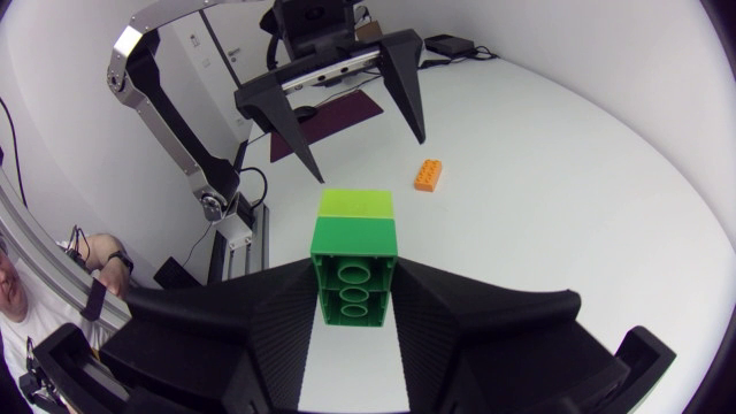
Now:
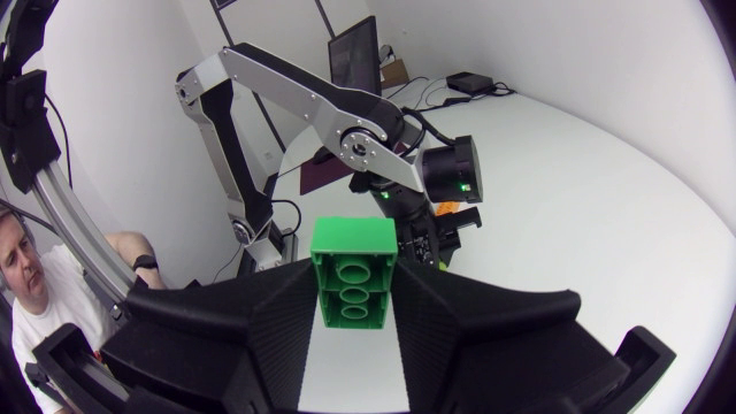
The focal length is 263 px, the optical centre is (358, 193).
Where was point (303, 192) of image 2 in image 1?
[273, 159]
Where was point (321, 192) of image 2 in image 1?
[291, 159]
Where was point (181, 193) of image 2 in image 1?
[150, 168]
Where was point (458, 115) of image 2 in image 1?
[437, 79]
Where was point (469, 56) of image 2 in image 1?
[450, 19]
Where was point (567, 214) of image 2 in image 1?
[557, 196]
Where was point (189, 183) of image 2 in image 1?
[158, 156]
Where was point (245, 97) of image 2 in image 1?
[214, 62]
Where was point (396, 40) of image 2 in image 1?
[372, 1]
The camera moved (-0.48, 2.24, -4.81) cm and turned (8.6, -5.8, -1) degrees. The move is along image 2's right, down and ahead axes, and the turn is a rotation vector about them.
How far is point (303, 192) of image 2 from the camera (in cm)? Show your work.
Match in image 1: (273, 159)
Lens distortion: small
Without the rotation = (273, 159) rotated by (-8.6, 5.8, 1) degrees = (302, 198)
Disparity in y = 198 - 192 = 6 px, too small to triangulate
Depth ~ 78.6 cm
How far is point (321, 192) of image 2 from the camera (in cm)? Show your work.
Match in image 1: (291, 159)
Lens distortion: small
Without the rotation = (291, 159) rotated by (-8.6, 5.8, 1) degrees = (319, 198)
Disparity in y = 198 - 192 = 6 px, too small to triangulate
Depth ~ 74.3 cm
